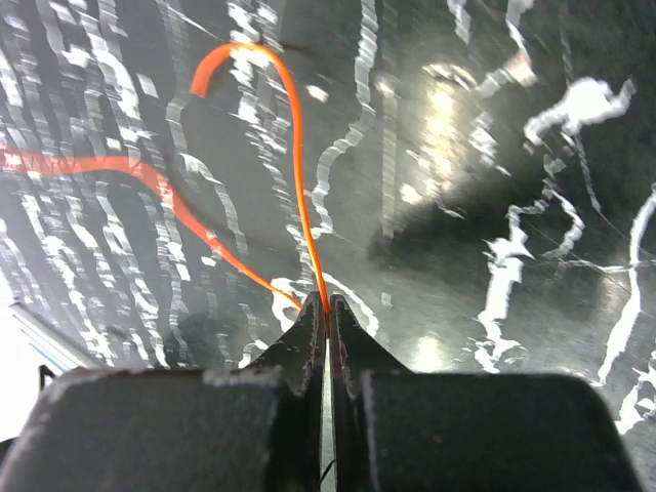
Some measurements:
What's the depth of the spot at pixel column 294, row 166 in this frame? Answer in a sentence. -> Its depth is about 6.5 inches.
What's the 3D distance the spot at pixel column 103, row 173 to the spot at pixel column 142, row 262? Tell me briefly. -> Best guess: 2.6 inches.
Estimate the distance from the camera to the spot at pixel column 257, row 438. Tell me briefly. -> Looks like 1.3 inches.
How do the spot at pixel column 336, row 347 and the spot at pixel column 103, row 173 compare, which is closer to the camera? Answer in a sentence. -> That's the spot at pixel column 336, row 347.
Which has the lower depth value, the spot at pixel column 259, row 104 or the spot at pixel column 158, row 200? Answer in a sentence. -> Pretty sure it's the spot at pixel column 259, row 104.
How far off is the spot at pixel column 142, row 262 from whoever took this picture? Tell me briefly. -> About 11.1 inches.
